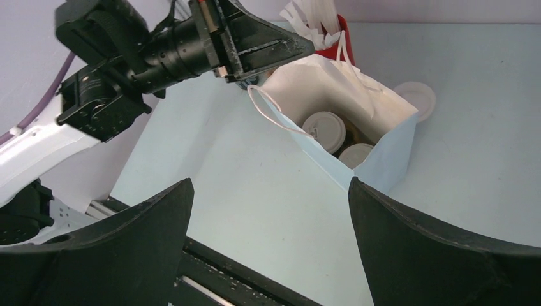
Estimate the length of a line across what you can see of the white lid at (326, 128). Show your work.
True size ~ 8.6 cm
Edges: (312, 115), (342, 143)
Size in pixels = sqrt((342 - 312)**2 + (143 - 115)**2) = 41 px
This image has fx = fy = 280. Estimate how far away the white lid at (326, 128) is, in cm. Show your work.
Depth = focal length * true size / size in pixels = 280 * 8.6 / 41 = 58.7 cm
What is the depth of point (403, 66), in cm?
66.4
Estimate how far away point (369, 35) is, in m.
0.73
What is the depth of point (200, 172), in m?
0.77
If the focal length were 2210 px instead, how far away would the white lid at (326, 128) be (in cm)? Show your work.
Depth = focal length * true size / size in pixels = 2210 * 8.6 / 41 = 463.6 cm
